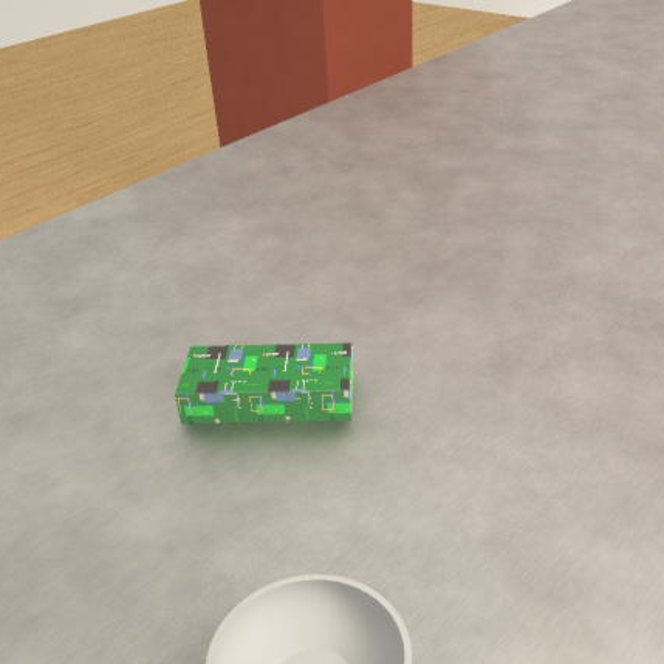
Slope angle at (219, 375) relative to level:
0°
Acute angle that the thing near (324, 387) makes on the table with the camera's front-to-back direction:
85°
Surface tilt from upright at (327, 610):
50°
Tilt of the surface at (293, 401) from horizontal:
90°
